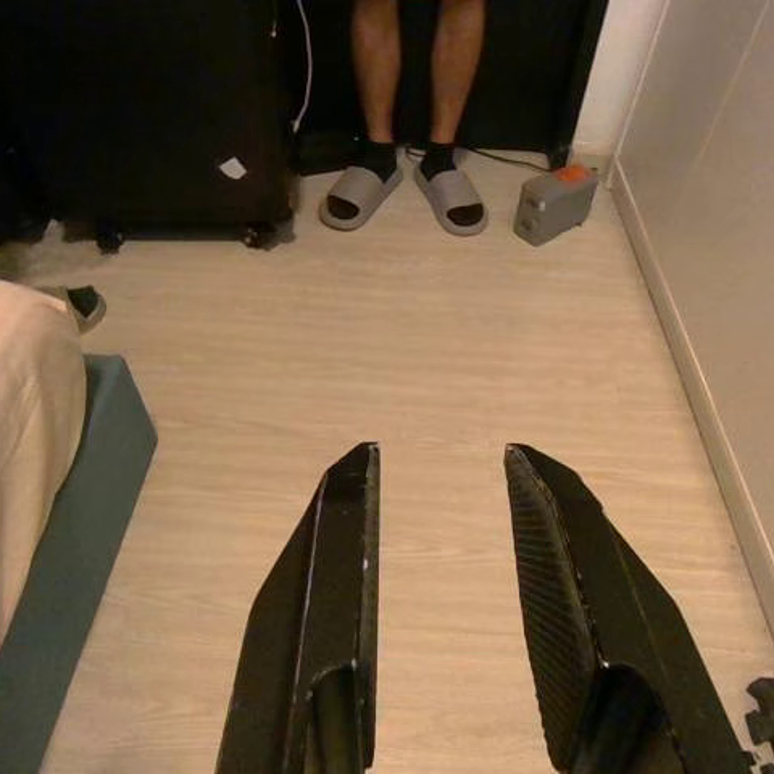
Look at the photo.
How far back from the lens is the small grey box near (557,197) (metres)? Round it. 1.4
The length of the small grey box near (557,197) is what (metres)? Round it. 0.2
